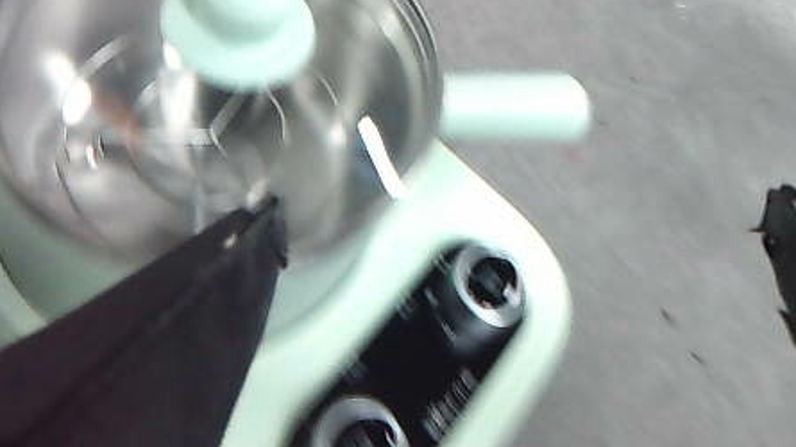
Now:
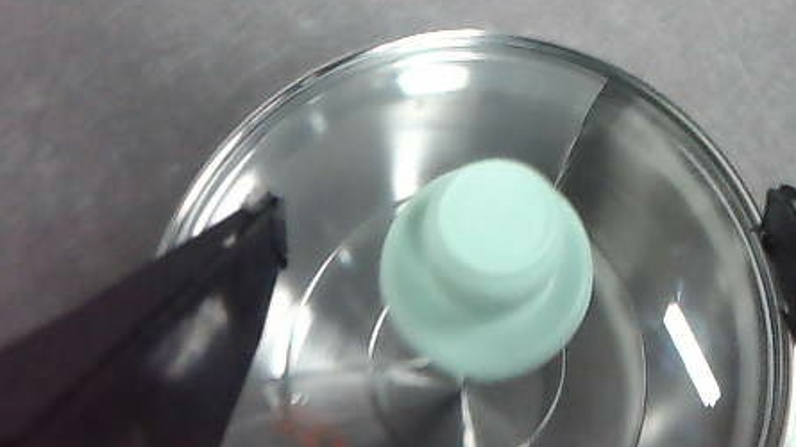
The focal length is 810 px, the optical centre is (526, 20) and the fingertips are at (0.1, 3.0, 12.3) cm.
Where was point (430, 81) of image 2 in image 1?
out of view
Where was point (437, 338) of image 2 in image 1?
[204, 57]
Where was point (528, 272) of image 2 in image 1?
[273, 13]
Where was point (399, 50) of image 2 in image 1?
out of view
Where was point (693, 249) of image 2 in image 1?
[391, 76]
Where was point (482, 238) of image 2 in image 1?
out of view
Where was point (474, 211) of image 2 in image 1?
out of view
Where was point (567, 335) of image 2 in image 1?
[293, 71]
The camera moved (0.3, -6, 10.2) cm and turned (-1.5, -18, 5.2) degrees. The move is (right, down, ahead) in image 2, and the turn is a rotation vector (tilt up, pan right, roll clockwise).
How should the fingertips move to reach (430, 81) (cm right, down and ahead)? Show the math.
In image 1: out of view, so can't triangulate
Depth by eye ≈ 24.6 cm
Right of the camera = (x - centre x) × depth / focal length = (430 - 526) × 24.6 / 810 = -2.9 cm
Down from the camera = (y - centre y) × depth / focal length = (81 - 20) × 24.6 / 810 = 1.9 cm
Offset = (right, down, depth) - fingertips = (-2.9, 1.9, 24.6) - (0.1, 3.0, 12.3) = (-3.0, -1.1, 12.3) cm
Between the fingers? no
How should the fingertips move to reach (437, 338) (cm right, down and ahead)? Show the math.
In image 1: (204, 57)
Lens distortion: small
With the camera's turn undone = (204, 57) rotated by (1.5, 18, -5.2) degrees = (477, 50)
Shift in y = 50 - 338 = -288 px
Pixels from centre = 50 - 20 = 30 px
Depth = (focal length × move down - pixels from centre × move ahead) / shift = (810 × (-6) - 30 × 10.2) / (-288) = (-4860 - 306) / (-288) = -5166 / (-288) = 17.9 cm
Right of the camera = (x - centre x) × depth / focal length = (437 - 526) × 17.9 / 810 = -2.0 cm
Down from the camera = (y - centre y) × depth / focal length = (338 - 20) × 17.9 / 810 = 7.0 cm
Offset = (right, down, depth) - fingertips = (-2.0, 7.0, 17.9) - (0.1, 3.0, 12.3) = (-2.1, 4.0, 5.6) cm
Between the fingers? no
